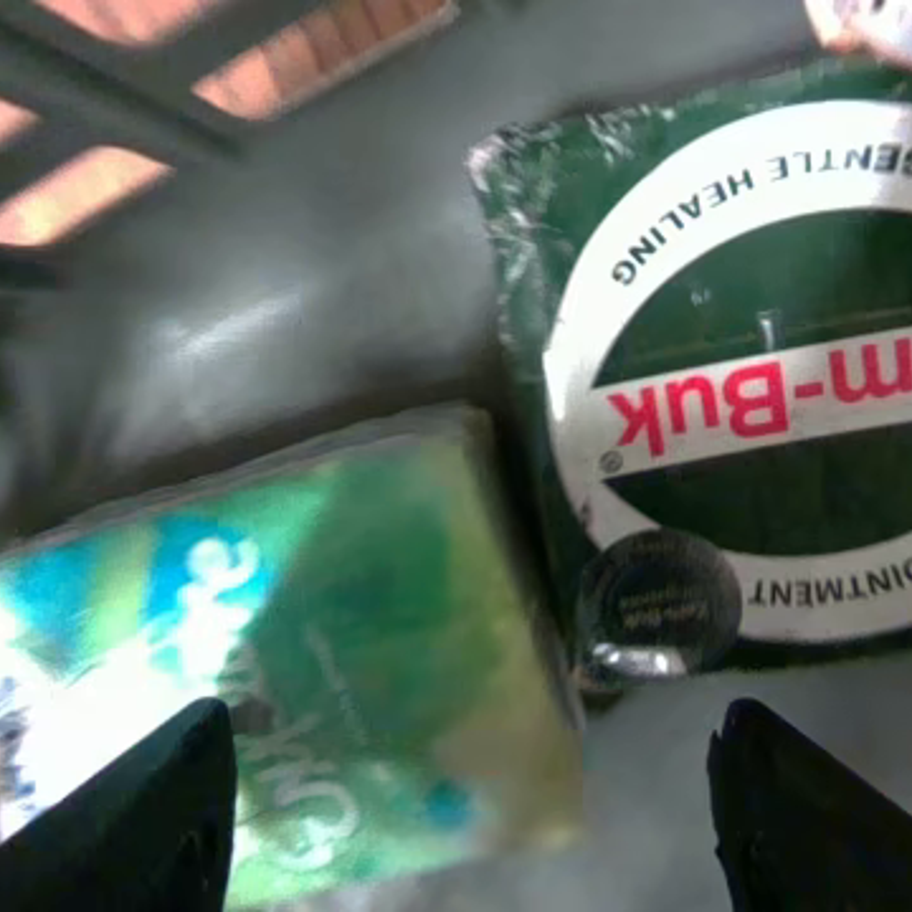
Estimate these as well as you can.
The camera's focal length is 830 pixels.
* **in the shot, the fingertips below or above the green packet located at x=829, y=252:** Below
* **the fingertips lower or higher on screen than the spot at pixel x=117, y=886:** Higher
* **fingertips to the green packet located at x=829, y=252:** Right by 37 mm, up by 55 mm, forward by 12 mm
